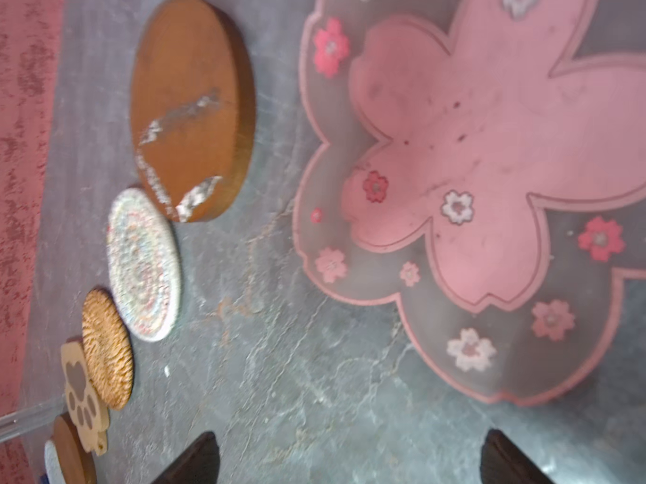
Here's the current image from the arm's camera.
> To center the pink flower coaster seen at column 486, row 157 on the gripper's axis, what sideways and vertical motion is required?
1.8 in to the right, 2.8 in up
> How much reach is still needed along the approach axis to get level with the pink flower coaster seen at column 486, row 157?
About 1.7 in
